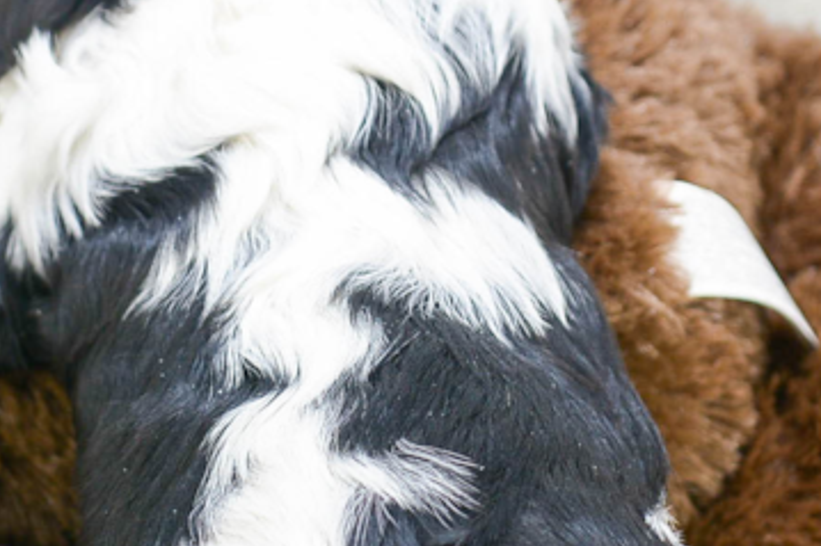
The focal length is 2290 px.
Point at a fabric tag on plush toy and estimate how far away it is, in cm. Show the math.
Pixel: (728, 257)
Edges: (668, 183), (812, 346)
Span in pixels = sqrt((812 - 668)^2 + (346 - 183)^2) = 217 px
True span: about 4.0 cm
Distance from the camera = focal length * true span / span in pixels = 2290 * 4.0 / 217 = 42.2 cm
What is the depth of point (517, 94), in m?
0.394
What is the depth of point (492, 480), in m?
0.339
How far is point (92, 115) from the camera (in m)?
0.383
